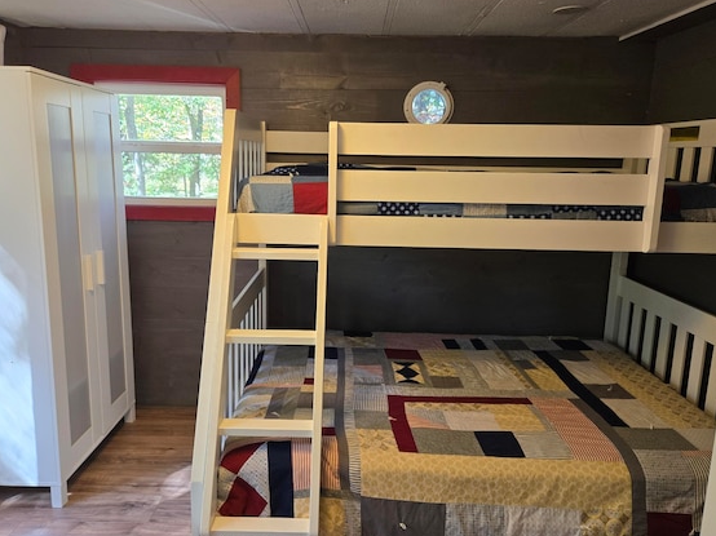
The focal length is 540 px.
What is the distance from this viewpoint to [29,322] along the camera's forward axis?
83.1 inches

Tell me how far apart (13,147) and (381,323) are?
1911 mm

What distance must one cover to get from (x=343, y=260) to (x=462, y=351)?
0.81 metres

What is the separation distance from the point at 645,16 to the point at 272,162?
1.82 metres

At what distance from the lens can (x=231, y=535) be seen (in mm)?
1497

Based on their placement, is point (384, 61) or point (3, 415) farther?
point (384, 61)

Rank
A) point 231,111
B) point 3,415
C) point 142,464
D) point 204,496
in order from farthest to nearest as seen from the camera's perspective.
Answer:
point 142,464
point 3,415
point 231,111
point 204,496

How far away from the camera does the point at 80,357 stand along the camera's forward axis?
2388mm

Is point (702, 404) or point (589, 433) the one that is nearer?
point (589, 433)

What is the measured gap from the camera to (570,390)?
2184 mm

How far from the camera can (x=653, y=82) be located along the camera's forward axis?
108 inches

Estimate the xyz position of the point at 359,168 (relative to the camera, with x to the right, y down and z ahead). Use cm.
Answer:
(1, -37, 201)

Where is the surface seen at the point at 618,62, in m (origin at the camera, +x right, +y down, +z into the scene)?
(1.32, -1.04, 2.73)

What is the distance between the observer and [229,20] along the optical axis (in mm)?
2465

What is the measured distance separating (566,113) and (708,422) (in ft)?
5.27

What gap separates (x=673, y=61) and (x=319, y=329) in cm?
220

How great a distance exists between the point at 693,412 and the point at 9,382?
2.64m

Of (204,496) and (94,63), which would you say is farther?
(94,63)

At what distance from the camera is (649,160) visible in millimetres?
1750

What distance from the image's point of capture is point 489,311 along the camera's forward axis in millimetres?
3002

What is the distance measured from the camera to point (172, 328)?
3048 millimetres

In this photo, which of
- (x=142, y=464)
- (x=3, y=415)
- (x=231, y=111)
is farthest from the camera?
(x=142, y=464)

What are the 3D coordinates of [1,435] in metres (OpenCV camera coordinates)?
(-1.45, 0.68, 2.19)
